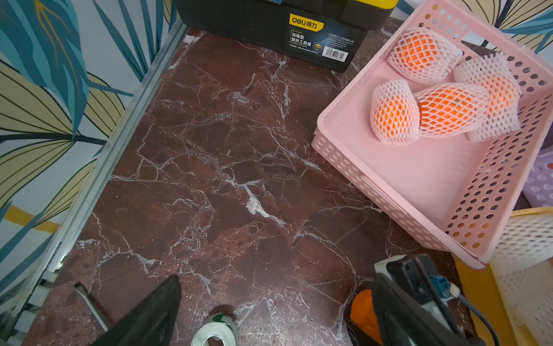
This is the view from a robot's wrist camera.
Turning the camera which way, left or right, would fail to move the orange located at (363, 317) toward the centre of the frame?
Left.

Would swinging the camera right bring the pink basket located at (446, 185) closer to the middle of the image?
Yes.

